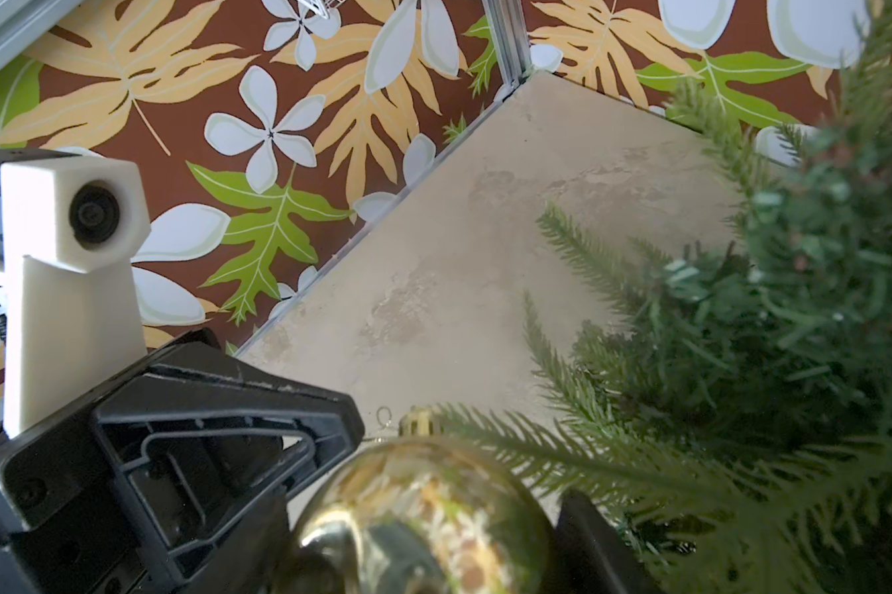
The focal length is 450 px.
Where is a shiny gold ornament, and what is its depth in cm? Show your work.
Location: (417, 568)
Opposite edges: (288, 551), (555, 551)
Apparent size = 555 − 288 = 267 px
Real size ≈ 4.4 cm
Depth = focal length × real size ÷ apparent size = 450 × 4.4 ÷ 267 = 7.4 cm
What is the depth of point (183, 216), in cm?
54.6
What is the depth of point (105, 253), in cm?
14.8
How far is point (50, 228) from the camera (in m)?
0.131
